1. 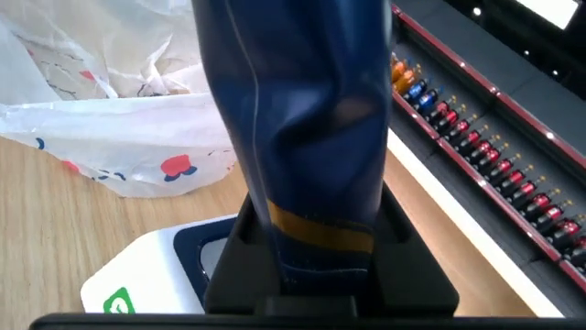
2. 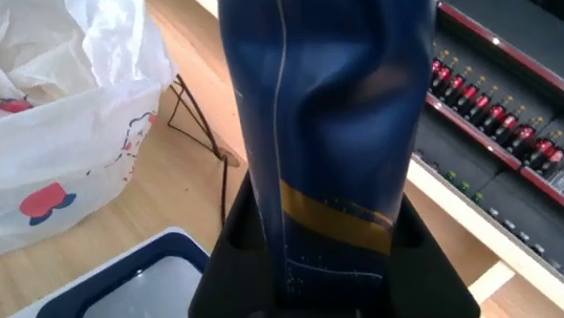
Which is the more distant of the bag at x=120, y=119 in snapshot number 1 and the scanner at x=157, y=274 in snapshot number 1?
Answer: The bag
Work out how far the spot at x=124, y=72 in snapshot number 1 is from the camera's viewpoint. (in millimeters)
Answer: 340 mm
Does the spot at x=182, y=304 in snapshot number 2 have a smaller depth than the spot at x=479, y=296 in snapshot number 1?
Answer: Yes
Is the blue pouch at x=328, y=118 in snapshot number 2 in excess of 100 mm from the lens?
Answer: No
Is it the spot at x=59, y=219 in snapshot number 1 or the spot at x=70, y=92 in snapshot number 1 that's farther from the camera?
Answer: The spot at x=70, y=92 in snapshot number 1
